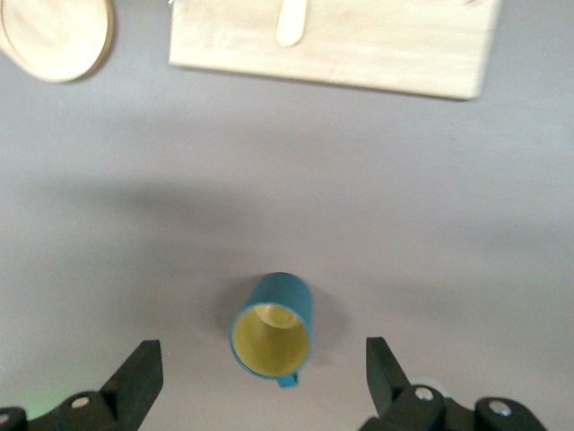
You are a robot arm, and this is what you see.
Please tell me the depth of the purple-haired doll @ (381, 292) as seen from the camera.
This photo doesn't show any purple-haired doll.
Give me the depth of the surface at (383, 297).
It's about 0.419m away.
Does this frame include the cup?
Yes.
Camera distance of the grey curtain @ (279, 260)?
I'd need a view that shows the grey curtain, and this one doesn't.
